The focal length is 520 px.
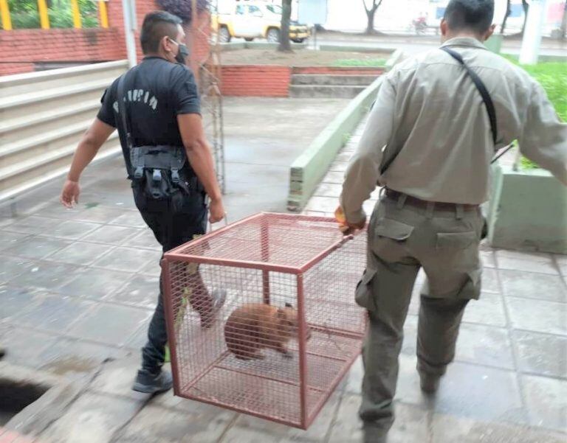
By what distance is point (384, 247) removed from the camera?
227 cm

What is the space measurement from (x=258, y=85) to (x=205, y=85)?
7.64 meters

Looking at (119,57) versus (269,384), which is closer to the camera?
(269,384)

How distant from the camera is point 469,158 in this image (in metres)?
2.14

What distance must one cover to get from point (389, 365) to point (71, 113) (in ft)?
19.9

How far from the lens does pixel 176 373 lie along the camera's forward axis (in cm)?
269

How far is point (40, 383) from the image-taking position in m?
3.02

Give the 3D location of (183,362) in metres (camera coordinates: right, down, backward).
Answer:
(-0.53, 0.75, -2.76)

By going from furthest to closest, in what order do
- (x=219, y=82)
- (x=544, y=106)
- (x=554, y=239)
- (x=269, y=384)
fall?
(x=219, y=82) > (x=554, y=239) > (x=269, y=384) > (x=544, y=106)

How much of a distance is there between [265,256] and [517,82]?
5.18ft

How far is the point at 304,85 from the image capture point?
14.3m

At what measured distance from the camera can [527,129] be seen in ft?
7.31

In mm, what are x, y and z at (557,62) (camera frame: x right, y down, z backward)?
(7447, -4341, -14164)

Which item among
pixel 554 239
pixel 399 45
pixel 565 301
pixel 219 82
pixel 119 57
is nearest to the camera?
pixel 565 301

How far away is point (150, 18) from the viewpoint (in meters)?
2.69

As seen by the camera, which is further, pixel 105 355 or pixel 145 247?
pixel 145 247

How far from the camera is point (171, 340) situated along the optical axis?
262cm

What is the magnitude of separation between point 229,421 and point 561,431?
1.65 m

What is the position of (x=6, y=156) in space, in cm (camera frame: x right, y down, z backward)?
(-317, -74, -595)

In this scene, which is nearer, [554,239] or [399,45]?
[554,239]

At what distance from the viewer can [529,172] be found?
14.7ft

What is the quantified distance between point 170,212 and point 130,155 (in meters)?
0.39

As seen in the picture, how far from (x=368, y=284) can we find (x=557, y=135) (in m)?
1.02
